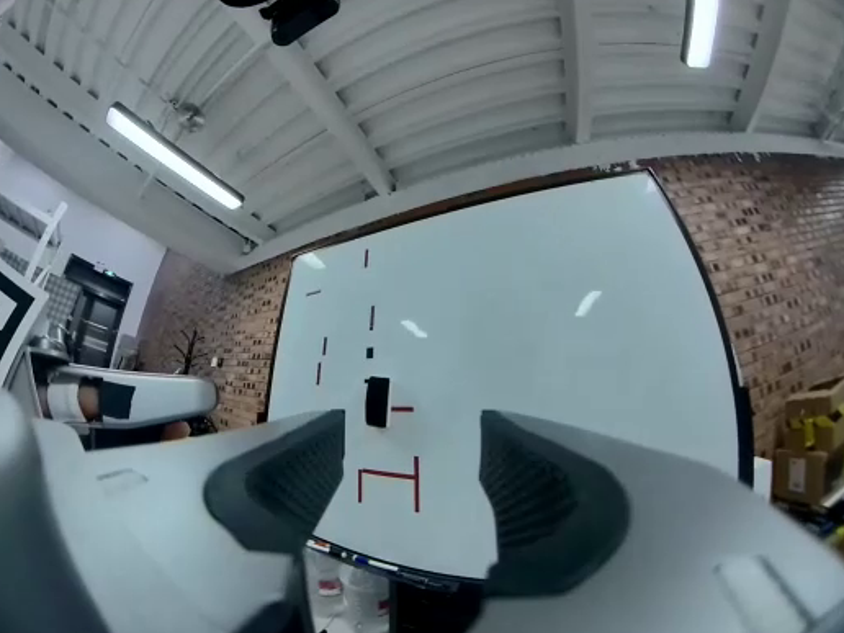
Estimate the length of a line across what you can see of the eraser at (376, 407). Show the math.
Real span ≈ 11.0 cm
Endpoints: (375, 425), (378, 376)
Span in pixels = √((378 − 375)² + (425 − 376)²) = 49 px
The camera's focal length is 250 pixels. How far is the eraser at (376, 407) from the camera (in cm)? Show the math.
Depth = focal length × real span / span in pixels = 250 × 11.0 / 49 = 56.1 cm
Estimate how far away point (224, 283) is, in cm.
258.8
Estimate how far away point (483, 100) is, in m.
1.388
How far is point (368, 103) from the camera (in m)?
1.432
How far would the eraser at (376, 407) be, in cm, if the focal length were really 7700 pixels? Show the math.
Depth = focal length × real span / span in pixels = 7700 × 11.0 / 49 = 1728.6 cm
